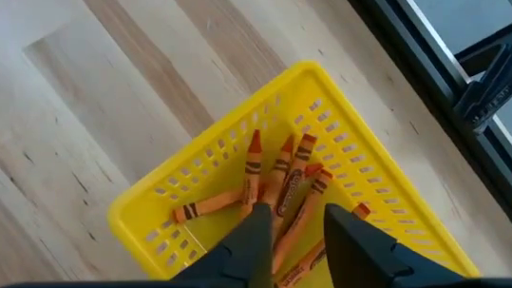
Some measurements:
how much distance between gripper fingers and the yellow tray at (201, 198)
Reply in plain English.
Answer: Close to 8.8 centimeters.
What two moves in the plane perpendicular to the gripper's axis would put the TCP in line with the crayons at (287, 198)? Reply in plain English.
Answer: To line the gripper up with the crayons at (287, 198) in its own frame, it should move 0.3 centimeters to the left and 2.4 centimeters down.
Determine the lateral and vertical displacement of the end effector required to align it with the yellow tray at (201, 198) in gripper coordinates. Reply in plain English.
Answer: To center the yellow tray at (201, 198) on the tool axis, the gripper moves 5.3 centimeters to the left and 2.6 centimeters down.
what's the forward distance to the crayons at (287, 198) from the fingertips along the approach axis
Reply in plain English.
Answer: 6.2 centimeters in the pointing direction.
